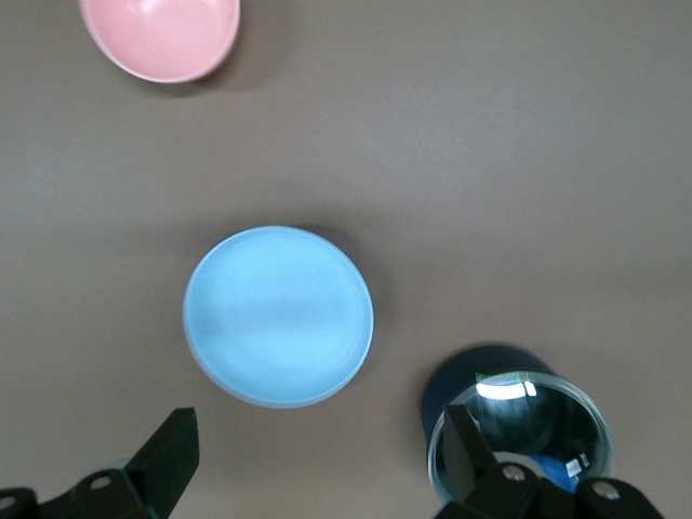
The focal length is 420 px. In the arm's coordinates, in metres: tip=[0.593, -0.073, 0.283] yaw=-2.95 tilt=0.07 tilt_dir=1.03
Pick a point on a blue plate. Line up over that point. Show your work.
Blue plate: pixel (279, 317)
Where the gripper would land: (347, 277)
Error right in the picture ≈ -0.073 m
Error up in the picture ≈ -0.045 m
Picture right, in the arm's axes = (cos(yaw), sin(yaw)) = (cos(-2.95), sin(-2.95)) = (-0.982, -0.190)
Picture up, in the arm's axes = (-sin(yaw), cos(yaw)) = (0.190, -0.982)
Move = error right × picture right + error up × picture up = -0.073 × (-0.982, -0.190) + (-0.045) × (0.190, -0.982) = (0.063, 0.058) m
Target = tip + move = (0.593, -0.073) + (0.063, 0.058) = (0.656, -0.015) m
Distance to move = √(0.063² + 0.058²) = 0.086 m
Lined up already (within 0.02 m)? 0.086 ≥ 0.02, so no
